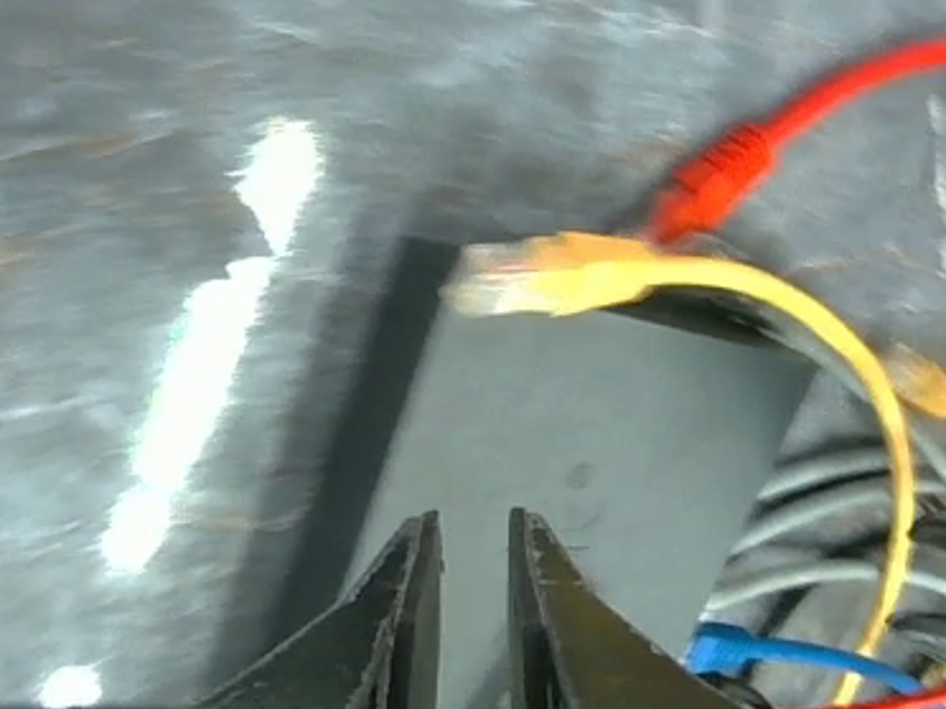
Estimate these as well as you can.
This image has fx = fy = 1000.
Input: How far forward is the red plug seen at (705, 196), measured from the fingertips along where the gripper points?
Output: 3.8 in
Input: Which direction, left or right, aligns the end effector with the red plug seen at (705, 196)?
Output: Right
